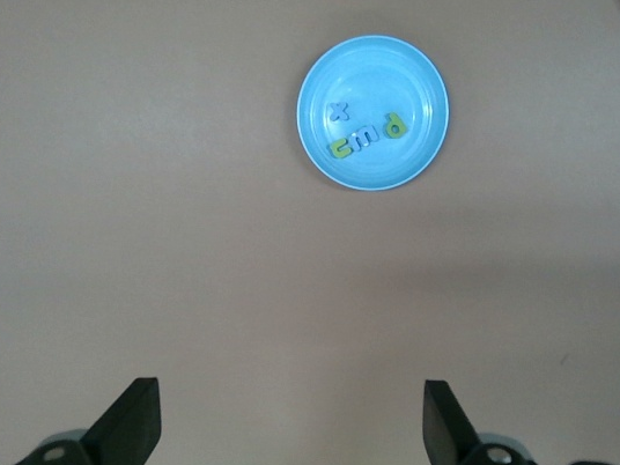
120 cm: is pixel (481, 257) farther than that from the camera?
Options: No | Yes
No
30 cm: is pixel (561, 43) farther than that from the camera?
Options: No | Yes
Yes
40 cm: is pixel (16, 256) farther than that from the camera?
Options: No | Yes
Yes
8.1 cm: is pixel (128, 449) farther than that from the camera?
Options: Yes | No
Yes
100 cm: is pixel (475, 209) farther than that from the camera?
Options: Yes | No
No
100 cm: is pixel (141, 142) farther than that from the camera?
Options: Yes | No
No
